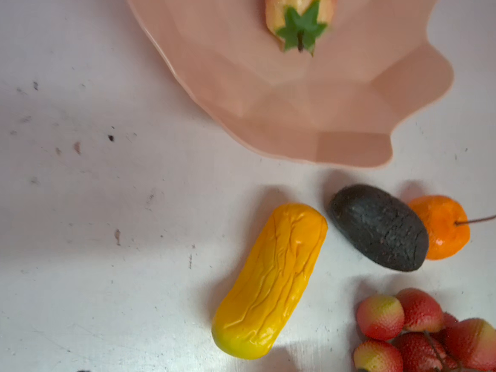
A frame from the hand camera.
1. in this photo, which way does the yellow-orange gourd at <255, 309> have to slide to end up at the dark avocado: right or left?
(A) left
(B) right
(B) right
2. With the yellow-orange gourd as the fixed target, is the dark avocado moved down or up in the image?
(A) down
(B) up
(A) down
3. i want the fruit bowl at <321, 108> where the dark avocado at <381, 225> is. how far left/right, up/down and forward/back in camera terms?
(A) 44 millimeters left, 92 millimeters down, 10 millimeters back
(B) 44 millimeters right, 92 millimeters down, 10 millimeters back
(C) 44 millimeters right, 92 millimeters up, 10 millimeters back
(D) 44 millimeters left, 92 millimeters up, 10 millimeters back
(B) 44 millimeters right, 92 millimeters down, 10 millimeters back
